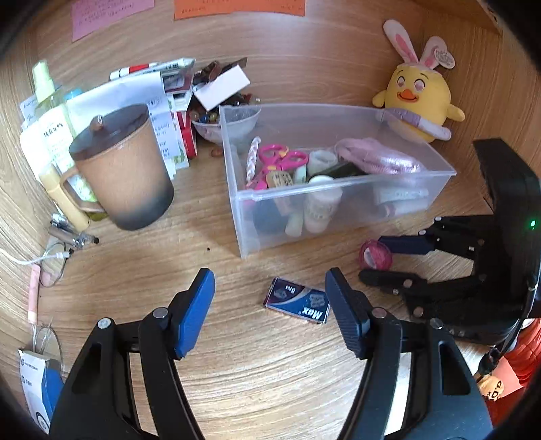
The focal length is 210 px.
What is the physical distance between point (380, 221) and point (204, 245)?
19.0 centimetres

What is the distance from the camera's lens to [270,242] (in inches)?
7.15

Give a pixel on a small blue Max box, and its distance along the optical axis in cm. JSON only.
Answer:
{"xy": [298, 301], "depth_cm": 15.3}

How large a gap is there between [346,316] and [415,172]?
0.512 ft

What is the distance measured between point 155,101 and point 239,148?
13.3 centimetres

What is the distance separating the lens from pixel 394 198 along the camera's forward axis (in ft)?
0.58

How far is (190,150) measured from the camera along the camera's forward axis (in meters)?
0.25

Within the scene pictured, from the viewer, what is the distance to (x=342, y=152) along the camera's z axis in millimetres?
228

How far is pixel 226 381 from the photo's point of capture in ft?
0.38

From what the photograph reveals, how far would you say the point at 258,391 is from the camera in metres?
0.11

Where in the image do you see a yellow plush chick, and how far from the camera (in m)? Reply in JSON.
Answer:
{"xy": [419, 98], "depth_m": 0.262}

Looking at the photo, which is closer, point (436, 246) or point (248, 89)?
point (436, 246)

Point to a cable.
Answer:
(59,256)

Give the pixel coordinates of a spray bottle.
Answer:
(47, 102)

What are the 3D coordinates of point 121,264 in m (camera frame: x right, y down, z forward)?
(-0.154, 0.048, 0.171)

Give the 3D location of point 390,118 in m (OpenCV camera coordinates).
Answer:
(0.186, -0.156, 0.257)

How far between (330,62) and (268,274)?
0.38 meters

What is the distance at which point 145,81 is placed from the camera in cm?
14.1

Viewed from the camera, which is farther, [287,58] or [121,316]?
[287,58]

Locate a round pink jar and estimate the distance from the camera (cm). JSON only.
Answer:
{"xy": [375, 254], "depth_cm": 17.4}

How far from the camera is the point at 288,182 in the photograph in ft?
0.59

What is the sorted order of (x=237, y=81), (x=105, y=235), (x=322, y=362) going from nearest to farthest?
(x=322, y=362)
(x=105, y=235)
(x=237, y=81)

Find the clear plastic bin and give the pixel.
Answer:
(338, 108)
